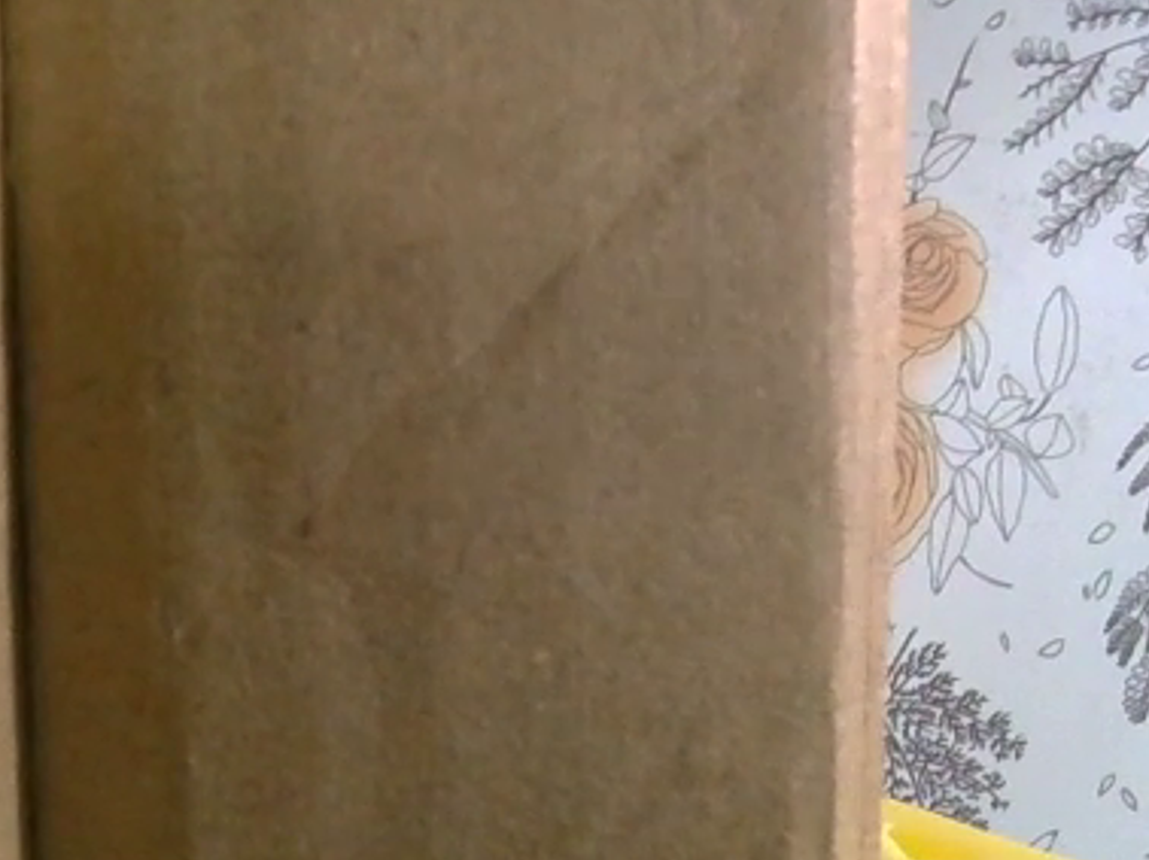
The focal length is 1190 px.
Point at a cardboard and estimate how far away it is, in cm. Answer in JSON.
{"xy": [454, 34], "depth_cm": 6.1}
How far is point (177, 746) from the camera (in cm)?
6.3
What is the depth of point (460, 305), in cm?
6.2
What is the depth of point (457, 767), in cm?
6.3
